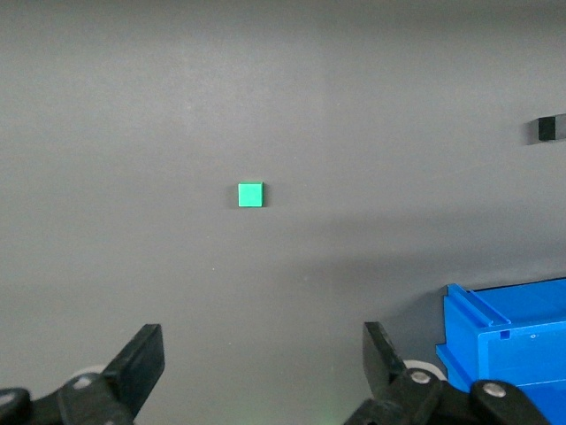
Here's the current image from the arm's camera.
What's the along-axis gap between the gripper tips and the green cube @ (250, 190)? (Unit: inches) around 14.6 in
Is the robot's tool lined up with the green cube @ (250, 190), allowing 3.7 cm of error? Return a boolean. false
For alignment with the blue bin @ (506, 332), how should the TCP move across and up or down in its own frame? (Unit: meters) right 0.300 m, down 0.115 m
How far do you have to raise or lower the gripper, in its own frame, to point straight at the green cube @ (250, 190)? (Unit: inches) up 2.7 in
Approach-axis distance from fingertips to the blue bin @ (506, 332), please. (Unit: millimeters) around 274 mm
